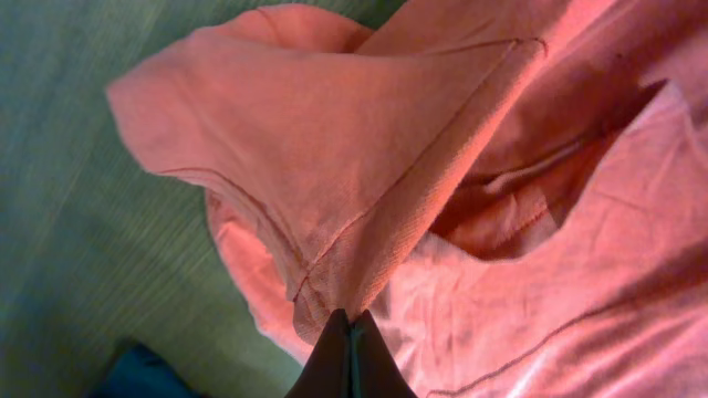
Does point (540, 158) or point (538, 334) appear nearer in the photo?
point (540, 158)

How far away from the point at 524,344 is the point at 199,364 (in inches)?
10.01

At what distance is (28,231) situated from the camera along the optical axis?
0.287 m

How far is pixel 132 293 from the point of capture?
28.7cm

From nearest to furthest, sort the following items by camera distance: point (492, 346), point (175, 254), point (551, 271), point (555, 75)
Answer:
point (555, 75) → point (551, 271) → point (492, 346) → point (175, 254)

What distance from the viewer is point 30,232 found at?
0.288 meters

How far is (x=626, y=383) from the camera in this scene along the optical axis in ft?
0.635

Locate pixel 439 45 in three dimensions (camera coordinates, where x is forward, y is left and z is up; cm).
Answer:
(14.7, -3.5, 6.3)

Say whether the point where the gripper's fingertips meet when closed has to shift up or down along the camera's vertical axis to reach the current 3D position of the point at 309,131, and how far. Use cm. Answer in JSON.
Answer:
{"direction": "up", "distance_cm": 6.3}

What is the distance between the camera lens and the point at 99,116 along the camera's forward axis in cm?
22.7

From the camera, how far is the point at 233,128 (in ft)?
0.552

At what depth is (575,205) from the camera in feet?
0.462

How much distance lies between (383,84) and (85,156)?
0.714 ft

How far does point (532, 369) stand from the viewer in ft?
0.673

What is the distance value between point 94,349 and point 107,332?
0.118 feet

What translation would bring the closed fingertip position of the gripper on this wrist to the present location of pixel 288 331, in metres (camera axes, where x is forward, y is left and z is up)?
(0.142, 0.043, -0.053)

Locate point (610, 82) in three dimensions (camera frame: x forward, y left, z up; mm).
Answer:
(145, -104, 48)

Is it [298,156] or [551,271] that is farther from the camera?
[551,271]

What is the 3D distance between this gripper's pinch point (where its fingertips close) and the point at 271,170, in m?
0.088

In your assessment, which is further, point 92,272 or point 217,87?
point 92,272

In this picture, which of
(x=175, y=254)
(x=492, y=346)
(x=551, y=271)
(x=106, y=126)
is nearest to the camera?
(x=551, y=271)

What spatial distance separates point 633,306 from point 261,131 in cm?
20.1

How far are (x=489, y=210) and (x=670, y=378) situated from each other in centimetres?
14.4

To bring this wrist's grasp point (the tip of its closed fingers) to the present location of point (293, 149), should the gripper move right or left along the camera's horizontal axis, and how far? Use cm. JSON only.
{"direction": "left", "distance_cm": 2.6}

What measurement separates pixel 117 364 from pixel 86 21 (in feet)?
0.876

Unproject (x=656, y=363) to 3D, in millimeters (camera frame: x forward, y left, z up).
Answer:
(187, -158, -86)

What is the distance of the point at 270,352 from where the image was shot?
0.274 meters
